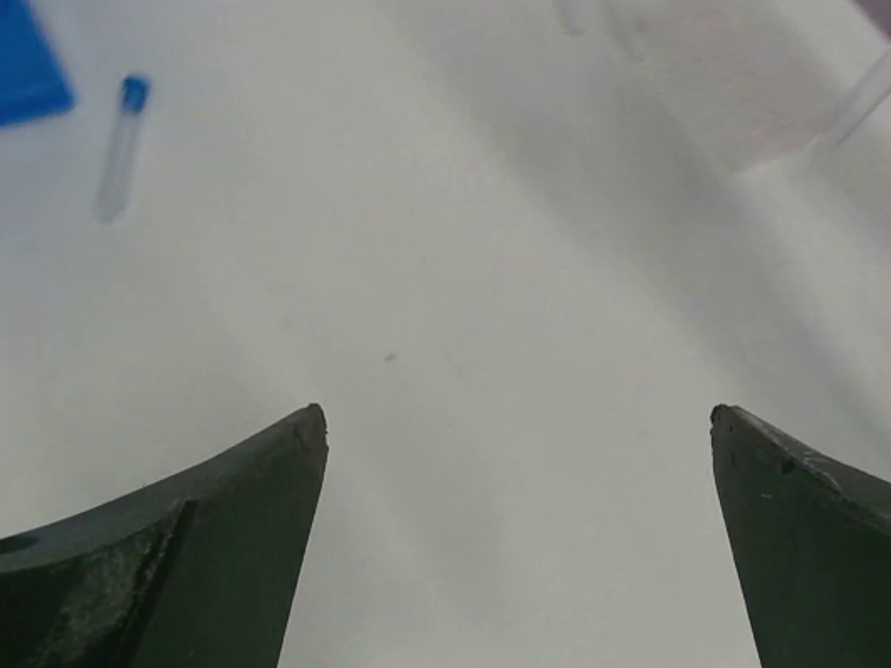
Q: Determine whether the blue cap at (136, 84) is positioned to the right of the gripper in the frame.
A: No
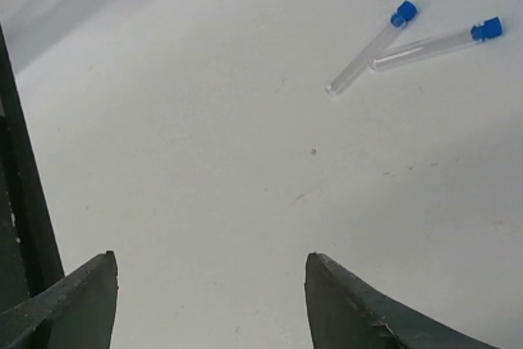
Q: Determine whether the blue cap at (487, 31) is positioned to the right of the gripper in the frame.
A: Yes
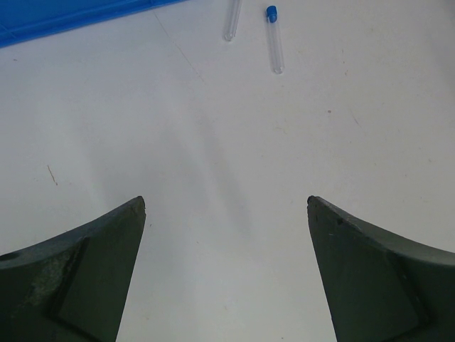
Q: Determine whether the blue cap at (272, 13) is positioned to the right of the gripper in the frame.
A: Yes
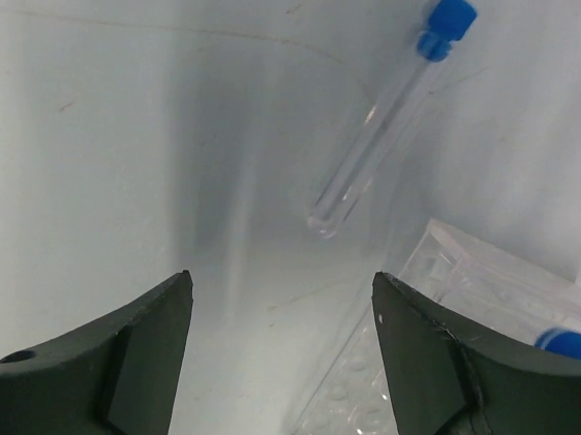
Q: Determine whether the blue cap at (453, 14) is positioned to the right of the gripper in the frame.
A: Yes
